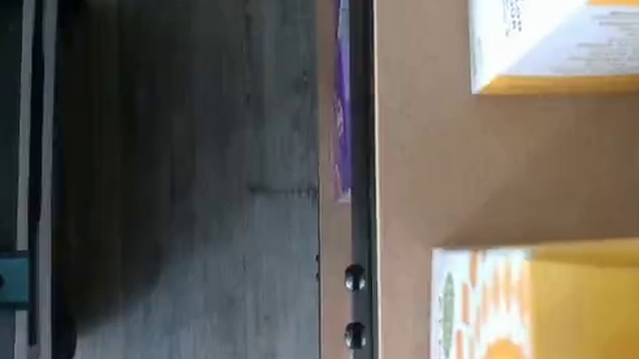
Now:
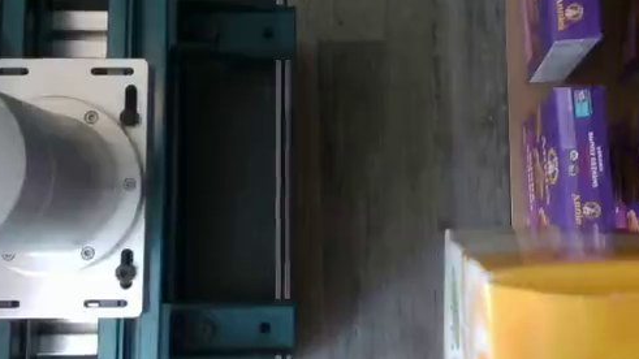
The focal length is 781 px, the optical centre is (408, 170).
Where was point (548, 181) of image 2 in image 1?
[340, 135]
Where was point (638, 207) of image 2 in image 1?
hidden
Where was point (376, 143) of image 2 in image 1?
[182, 103]
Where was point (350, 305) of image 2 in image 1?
[151, 272]
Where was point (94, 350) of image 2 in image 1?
out of view
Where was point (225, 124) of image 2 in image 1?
out of view
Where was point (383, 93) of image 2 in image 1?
[190, 49]
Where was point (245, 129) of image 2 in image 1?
out of view
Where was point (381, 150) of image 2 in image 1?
[188, 110]
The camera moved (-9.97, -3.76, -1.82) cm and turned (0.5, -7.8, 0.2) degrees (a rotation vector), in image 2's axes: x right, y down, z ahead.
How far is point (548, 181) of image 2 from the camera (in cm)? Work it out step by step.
Same point in image 1: (340, 135)
Lens distortion: small
Without the rotation = (340, 135) rotated by (-0.5, 7.8, -0.2) degrees = (446, 142)
Disparity in x = 446 - 548 = -102 px
Pixels from centre = 446 - 408 = 38 px
Depth = (focal length * move right - pixels from centre * move ahead) / disparity = (781 * (-9.97) - 38 * (-1.82)) / (-102) = (-7786.57 - (-69.16)) / (-102) = -7717.41 / (-102) = 75.7 cm
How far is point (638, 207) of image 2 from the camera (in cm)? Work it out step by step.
Same point in image 1: hidden, so can't triangulate
Estimated depth ≈ 78.7 cm
